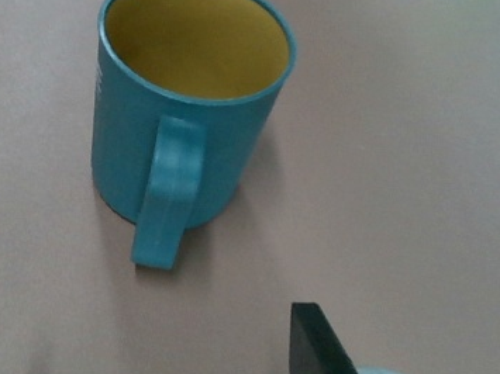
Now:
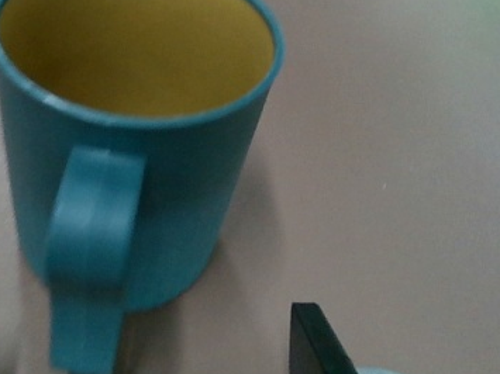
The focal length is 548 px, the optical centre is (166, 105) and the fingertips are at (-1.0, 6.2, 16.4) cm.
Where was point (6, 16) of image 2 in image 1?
[108, 18]
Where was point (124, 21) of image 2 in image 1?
[178, 21]
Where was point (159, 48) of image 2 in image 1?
[201, 41]
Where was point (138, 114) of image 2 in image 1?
[197, 95]
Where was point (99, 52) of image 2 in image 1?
[157, 42]
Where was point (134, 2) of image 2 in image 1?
[188, 8]
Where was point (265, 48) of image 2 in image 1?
[282, 51]
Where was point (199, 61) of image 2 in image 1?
[230, 52]
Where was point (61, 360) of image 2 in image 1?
[141, 254]
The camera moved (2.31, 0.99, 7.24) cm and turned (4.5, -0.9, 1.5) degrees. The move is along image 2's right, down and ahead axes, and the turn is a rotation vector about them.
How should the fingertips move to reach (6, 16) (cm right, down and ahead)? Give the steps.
In image 1: (108, 18)
Lens distortion: small
With the camera's turn undone = (108, 18) rotated by (-4.5, 0.9, -1.5) degrees = (116, 63)
Shift in x = 116 - 6 = 110 px
Pixels from centre = 116 - 166 = -50 px
Depth = (focal length · move right - pixels from centre · move ahead) / shift = (548 · 2.31 - (-50) · 7.24) / 110 = (1265.88 - (-362)) / 110 = 1627.88 / 110 = 14.8 cm
Right of the camera = (x - centre x) · depth / focal length = (6 - 166) · 14.8 / 548 = -4.3 cm
Down from the camera = (y - centre y) · depth / focal length = (16 - 105) · 14.8 / 548 = -2.4 cm
From the fingertips = (right, down, depth) - fingertips = (-4.3, -2.4, 14.8) - (-1.0, 6.2, 16.4) = (-3.3, -8.6, -1.6) cm
If I closed now, would that point be between the fingertips? no
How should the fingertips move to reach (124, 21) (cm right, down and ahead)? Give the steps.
In image 1: (178, 21)
Lens distortion: small
With the camera's turn undone = (178, 21) rotated by (-4.5, 0.9, -1.5) degrees = (185, 64)
Shift in x = 185 - 124 = 61 px
Pixels from centre = 185 - 166 = 19 px
Depth = (focal length · move right - pixels from centre · move ahead) / shift = (548 · 2.31 - 19 · 7.24) / 61 = (1265.88 - 137.56) / 61 = 1128.32 / 61 = 18.5 cm
Right of the camera = (x - centre x) · depth / focal length = (124 - 166) · 18.5 / 548 = -1.4 cm
Down from the camera = (y - centre y) · depth / focal length = (21 - 105) · 18.5 / 548 = -2.8 cm
From the fingertips = (right, down, depth) - fingertips = (-1.4, -2.8, 18.5) - (-1.0, 6.2, 16.4) = (-0.4, -9.0, 2.1) cm
If I closed now, would that point be between the fingertips? no
